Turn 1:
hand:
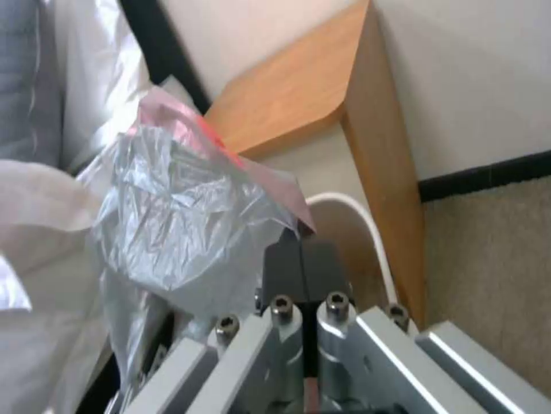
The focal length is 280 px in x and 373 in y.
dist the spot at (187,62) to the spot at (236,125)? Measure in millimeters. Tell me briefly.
About 375 mm.
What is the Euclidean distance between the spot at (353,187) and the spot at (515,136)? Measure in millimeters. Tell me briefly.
Around 488 mm.
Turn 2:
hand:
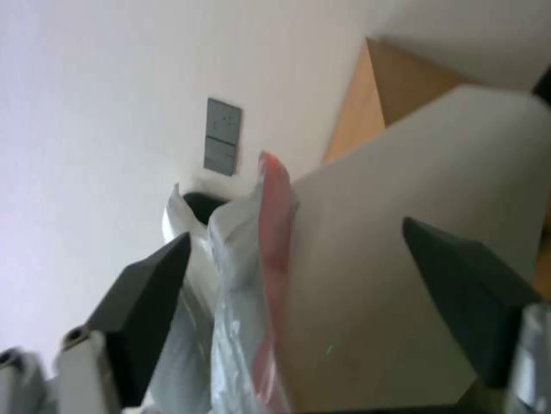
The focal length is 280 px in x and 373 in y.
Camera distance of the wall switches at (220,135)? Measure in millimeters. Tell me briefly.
The camera is 781 mm from the wall switches at (220,135).
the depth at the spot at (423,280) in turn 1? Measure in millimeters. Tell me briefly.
Somewhere near 653 mm.
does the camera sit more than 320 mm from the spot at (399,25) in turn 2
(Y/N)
Y
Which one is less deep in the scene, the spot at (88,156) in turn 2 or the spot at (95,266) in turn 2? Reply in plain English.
The spot at (88,156) in turn 2, by the look of it.
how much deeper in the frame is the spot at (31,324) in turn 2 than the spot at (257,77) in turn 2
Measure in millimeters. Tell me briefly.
Something like 836 mm.
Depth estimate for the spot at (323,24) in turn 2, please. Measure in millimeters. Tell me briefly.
It's roughly 607 mm from the lens.
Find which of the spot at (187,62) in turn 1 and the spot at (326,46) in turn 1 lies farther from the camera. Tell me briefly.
The spot at (187,62) in turn 1 is the farther one.
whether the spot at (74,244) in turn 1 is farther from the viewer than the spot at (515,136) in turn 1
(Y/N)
N
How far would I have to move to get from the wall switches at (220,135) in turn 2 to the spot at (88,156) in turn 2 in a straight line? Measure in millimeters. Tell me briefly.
Straight line: 440 mm.
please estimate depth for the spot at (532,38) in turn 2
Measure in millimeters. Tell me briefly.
I'd estimate 579 mm.
